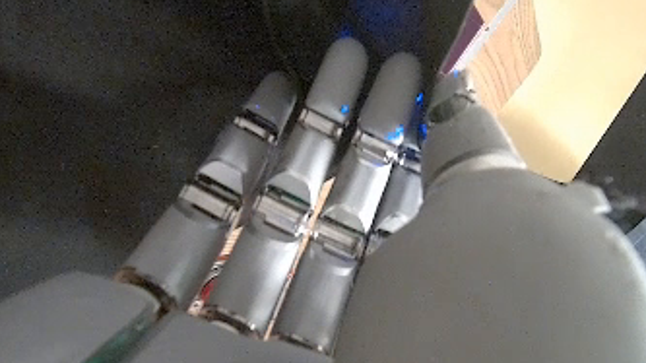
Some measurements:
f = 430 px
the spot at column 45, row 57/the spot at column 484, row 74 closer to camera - The spot at column 45, row 57
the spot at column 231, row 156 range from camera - 117 millimeters
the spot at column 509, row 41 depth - 506 millimeters
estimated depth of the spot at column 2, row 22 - 170 millimeters
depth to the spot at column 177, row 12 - 211 millimeters
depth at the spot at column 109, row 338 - 64 millimeters
